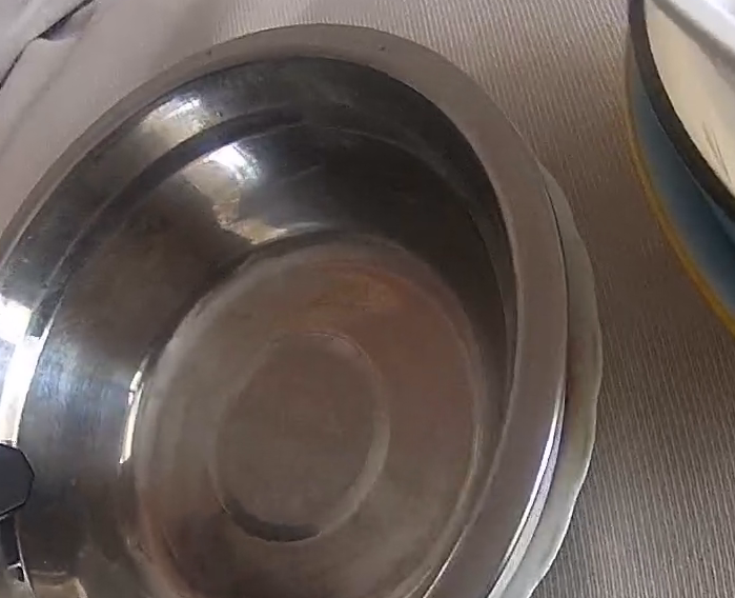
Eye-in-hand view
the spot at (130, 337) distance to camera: 19.7 cm
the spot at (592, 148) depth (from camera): 21.5 cm
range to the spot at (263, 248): 19.1 cm
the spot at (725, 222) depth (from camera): 11.5 cm
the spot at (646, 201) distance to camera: 20.1 cm
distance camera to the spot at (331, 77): 16.0 cm
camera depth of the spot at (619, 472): 17.6 cm
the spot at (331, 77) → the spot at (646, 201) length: 9.3 cm
